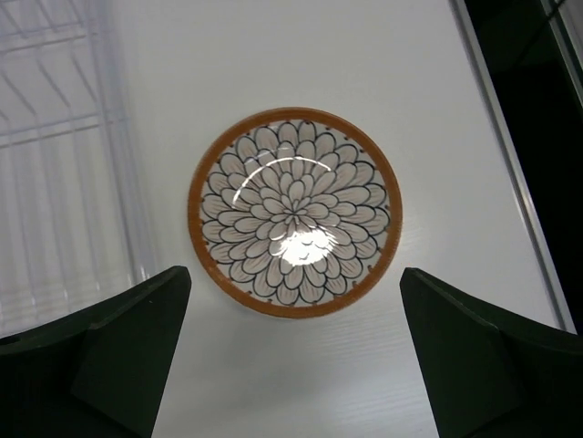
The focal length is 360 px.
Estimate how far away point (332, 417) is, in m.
0.342
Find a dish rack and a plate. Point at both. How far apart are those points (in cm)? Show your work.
Dish rack: at (76, 245), depth ≈ 35.6 cm
Plate: at (296, 213), depth ≈ 36.7 cm
Gap across the image ≈ 22.3 cm
Depth gap = 36.7 − 35.6 = 1.1 cm
Distance = √(gap across the image² + depth gap²) = √(22.3² + 1.1²) = 22.3 cm
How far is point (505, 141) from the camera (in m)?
0.395
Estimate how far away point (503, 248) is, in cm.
37.6
